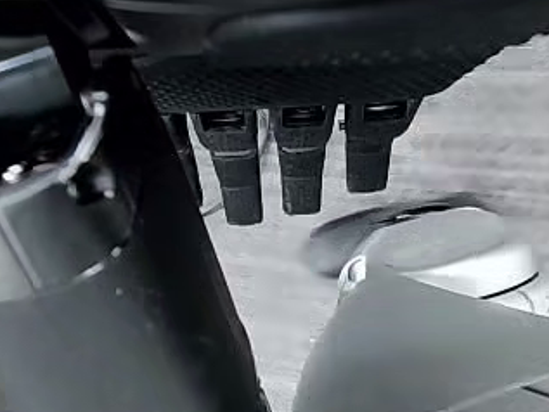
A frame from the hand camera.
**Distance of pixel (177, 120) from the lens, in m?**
0.126 meters

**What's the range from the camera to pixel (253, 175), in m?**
0.146 meters

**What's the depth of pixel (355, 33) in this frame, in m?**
0.070 meters

